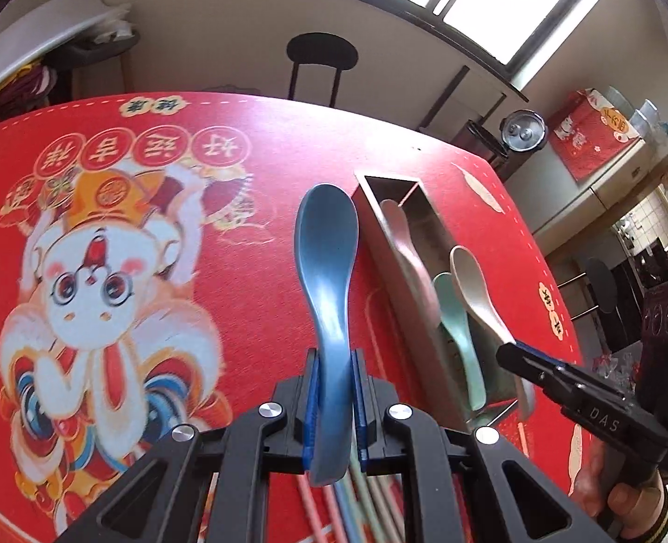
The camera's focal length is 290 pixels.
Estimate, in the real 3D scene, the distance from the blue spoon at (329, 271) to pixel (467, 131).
130.5 cm
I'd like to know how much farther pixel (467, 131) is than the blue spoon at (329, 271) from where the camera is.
95.8 cm
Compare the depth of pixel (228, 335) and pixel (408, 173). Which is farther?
Pixel (408, 173)
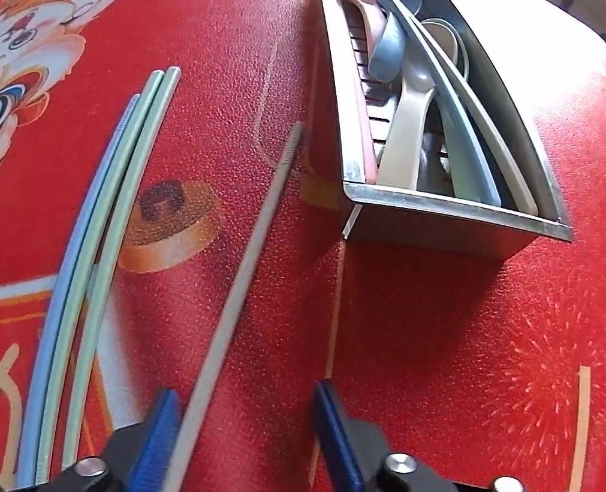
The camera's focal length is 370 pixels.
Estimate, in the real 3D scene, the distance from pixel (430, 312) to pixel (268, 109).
12.0 cm
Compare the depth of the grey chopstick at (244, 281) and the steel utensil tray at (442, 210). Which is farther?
The grey chopstick
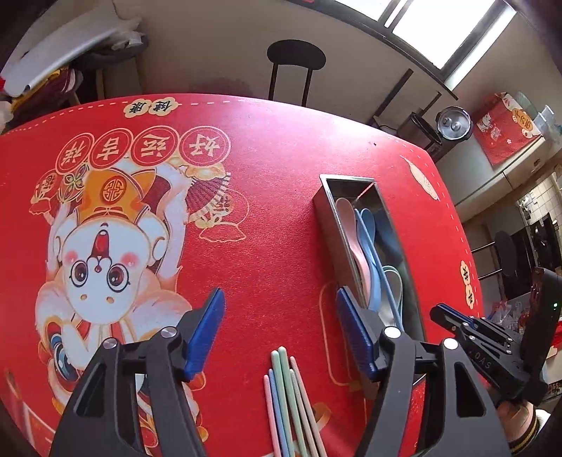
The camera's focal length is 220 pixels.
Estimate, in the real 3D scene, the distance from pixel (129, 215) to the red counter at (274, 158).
20.3 cm
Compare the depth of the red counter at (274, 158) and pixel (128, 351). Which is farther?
The red counter at (274, 158)
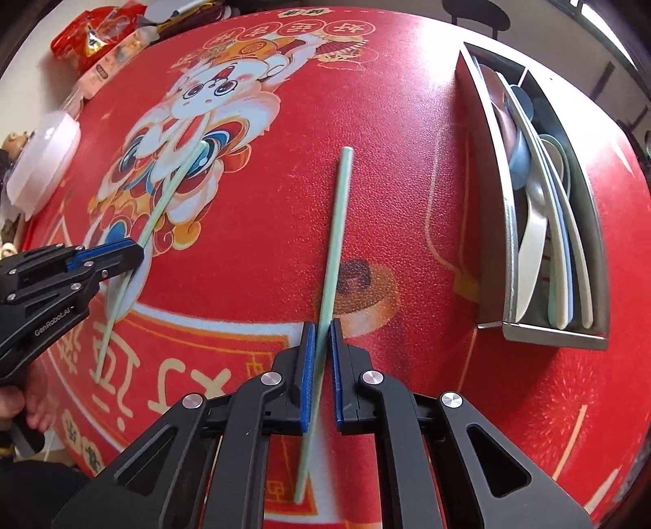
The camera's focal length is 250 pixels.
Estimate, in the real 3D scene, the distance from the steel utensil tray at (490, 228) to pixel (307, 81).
20.1 cm
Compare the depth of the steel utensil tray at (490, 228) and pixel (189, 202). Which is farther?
Pixel (189, 202)
